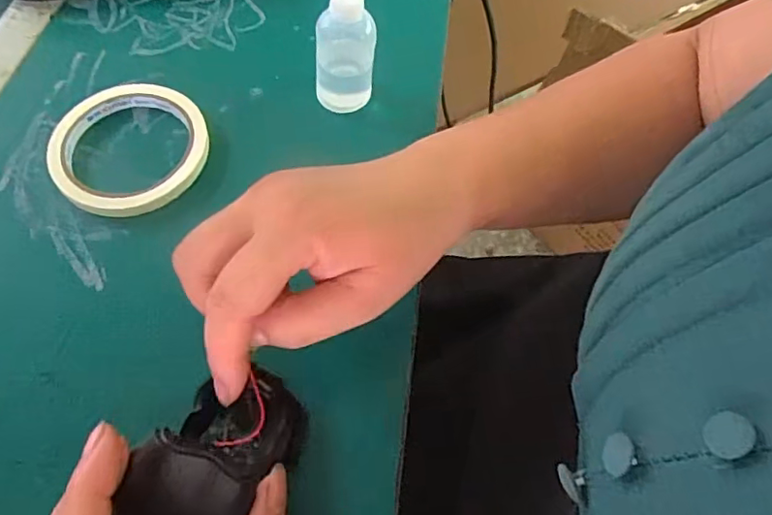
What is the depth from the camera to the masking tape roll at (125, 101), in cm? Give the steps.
Edge pixels: (46, 150), (210, 150)
Actual size across the view ≈ 10.3 cm
Size in the image = 210 - 46 = 164 px
Focal length ≈ 560 px
Distance from the camera = focal length * actual size / size in the image = 560 * 10.3 / 164 = 35.2 cm
